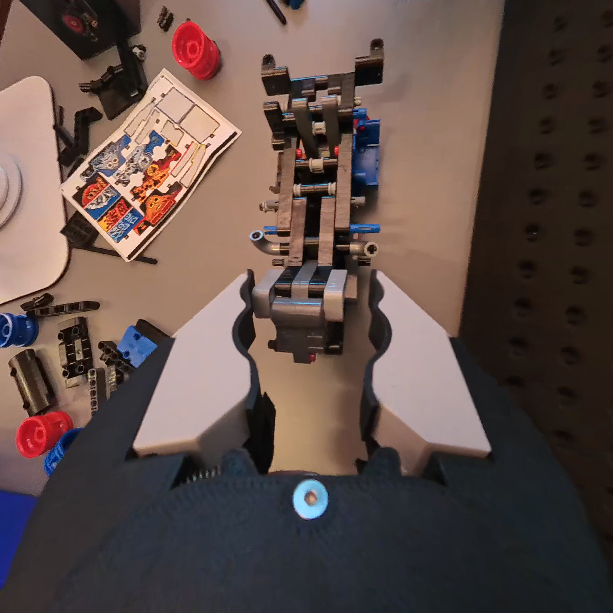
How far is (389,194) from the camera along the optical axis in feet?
0.65

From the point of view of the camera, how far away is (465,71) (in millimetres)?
192

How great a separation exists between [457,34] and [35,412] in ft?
1.44

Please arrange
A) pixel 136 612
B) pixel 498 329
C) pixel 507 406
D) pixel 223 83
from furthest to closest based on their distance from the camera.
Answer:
pixel 223 83, pixel 498 329, pixel 507 406, pixel 136 612

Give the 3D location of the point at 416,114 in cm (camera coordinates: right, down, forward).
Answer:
(7.9, -13.8, 19.8)

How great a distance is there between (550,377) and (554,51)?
0.19 meters

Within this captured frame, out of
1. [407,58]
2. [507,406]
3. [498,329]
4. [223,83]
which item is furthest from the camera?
[223,83]

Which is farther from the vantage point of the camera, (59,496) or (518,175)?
(518,175)

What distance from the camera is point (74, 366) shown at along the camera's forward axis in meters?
0.25

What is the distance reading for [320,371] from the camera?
198 millimetres

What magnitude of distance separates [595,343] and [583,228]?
62mm

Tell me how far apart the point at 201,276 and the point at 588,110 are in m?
0.27

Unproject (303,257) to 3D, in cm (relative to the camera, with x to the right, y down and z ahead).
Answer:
(-0.1, -2.7, 15.2)

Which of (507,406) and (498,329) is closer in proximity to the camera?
(507,406)

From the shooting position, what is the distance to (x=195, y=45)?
0.23m

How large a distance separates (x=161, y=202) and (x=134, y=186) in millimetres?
33

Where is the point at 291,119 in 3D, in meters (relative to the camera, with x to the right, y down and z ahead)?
(-0.008, -0.105, 0.156)

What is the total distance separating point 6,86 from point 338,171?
1.332 ft

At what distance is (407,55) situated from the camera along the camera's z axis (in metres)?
0.20

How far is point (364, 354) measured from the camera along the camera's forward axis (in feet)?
0.63

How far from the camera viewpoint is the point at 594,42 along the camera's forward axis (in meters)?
0.16

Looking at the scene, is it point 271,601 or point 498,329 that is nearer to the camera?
point 271,601

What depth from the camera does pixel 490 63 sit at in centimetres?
18.9
